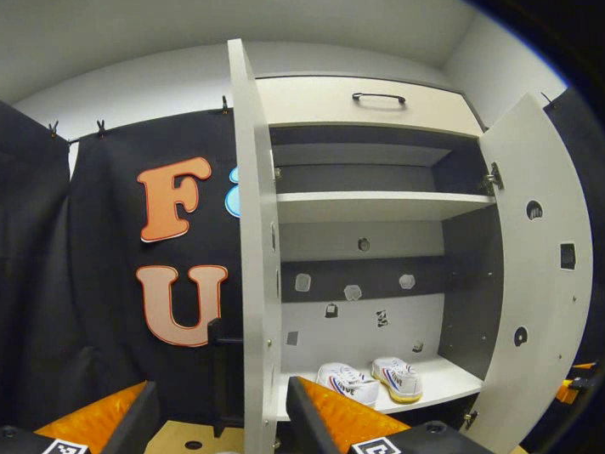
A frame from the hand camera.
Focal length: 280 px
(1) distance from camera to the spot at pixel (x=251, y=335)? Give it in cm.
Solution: 18 cm
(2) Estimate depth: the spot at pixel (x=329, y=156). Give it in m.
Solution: 0.72 m
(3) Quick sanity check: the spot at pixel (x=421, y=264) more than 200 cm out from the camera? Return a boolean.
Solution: false
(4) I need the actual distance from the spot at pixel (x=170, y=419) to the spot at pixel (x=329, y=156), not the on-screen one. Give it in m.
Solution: 1.17 m
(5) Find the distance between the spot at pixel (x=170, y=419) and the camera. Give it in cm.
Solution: 69 cm
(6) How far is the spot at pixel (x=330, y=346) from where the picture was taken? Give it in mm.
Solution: 699 mm
